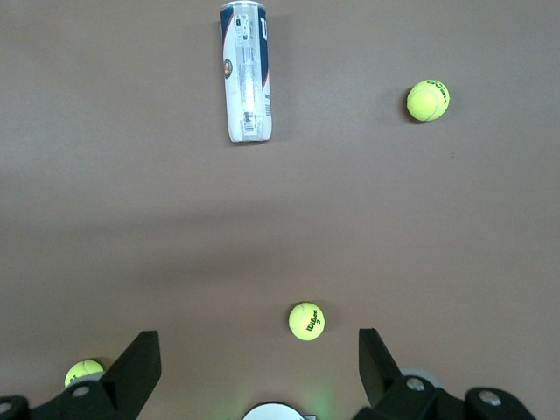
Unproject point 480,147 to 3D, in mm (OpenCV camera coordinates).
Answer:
(364, -117, 616)

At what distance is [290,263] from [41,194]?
49.7 centimetres

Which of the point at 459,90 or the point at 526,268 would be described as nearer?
the point at 459,90

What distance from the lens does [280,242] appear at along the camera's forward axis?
2.149 ft

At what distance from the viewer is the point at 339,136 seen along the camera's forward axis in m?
0.616

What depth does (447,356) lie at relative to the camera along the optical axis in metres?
0.694

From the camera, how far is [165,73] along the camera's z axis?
60.0 centimetres

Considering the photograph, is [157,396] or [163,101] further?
[157,396]

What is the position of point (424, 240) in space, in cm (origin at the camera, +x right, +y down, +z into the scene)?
(27.5, 5.6, 65.0)

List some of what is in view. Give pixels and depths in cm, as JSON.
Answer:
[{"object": "tennis can", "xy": [246, 69], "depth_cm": 53.6}, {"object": "ball", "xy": [306, 321], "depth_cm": 62.6}]

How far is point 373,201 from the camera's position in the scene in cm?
63.8

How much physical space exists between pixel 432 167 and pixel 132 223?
57.8 cm

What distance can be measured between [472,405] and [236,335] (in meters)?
0.647

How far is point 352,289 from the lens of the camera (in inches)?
26.39

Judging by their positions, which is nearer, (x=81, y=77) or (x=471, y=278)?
(x=81, y=77)

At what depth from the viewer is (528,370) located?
0.698 metres

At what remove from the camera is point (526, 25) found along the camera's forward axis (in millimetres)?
577

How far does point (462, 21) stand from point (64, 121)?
2.397ft
